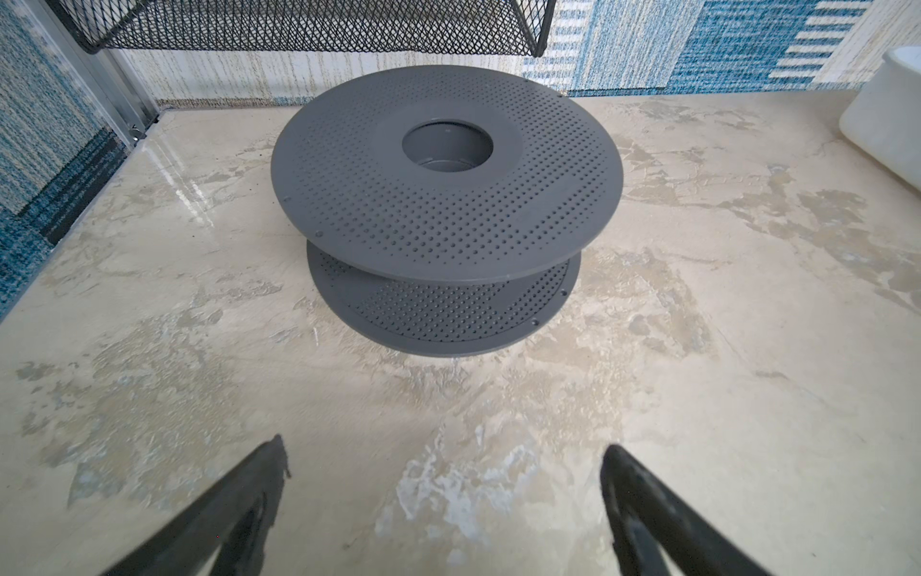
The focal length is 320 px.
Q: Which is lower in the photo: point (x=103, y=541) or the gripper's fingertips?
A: Point (x=103, y=541).
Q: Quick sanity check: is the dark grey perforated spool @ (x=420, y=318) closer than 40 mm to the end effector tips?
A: No.
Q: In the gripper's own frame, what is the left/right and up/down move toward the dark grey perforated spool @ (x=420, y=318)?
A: Left 11 mm, down 21 mm.
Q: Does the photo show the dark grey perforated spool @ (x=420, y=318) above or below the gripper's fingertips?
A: Above.
